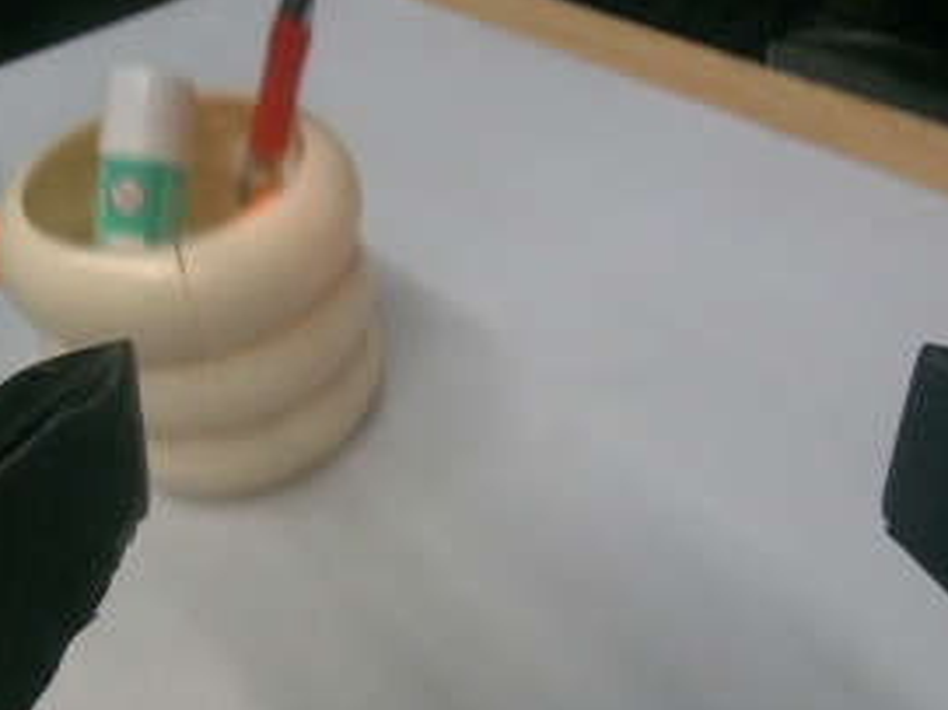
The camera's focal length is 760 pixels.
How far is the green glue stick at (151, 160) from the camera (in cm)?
21.0
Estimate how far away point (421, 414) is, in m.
0.27
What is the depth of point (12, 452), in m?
0.06
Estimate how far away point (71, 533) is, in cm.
7.1
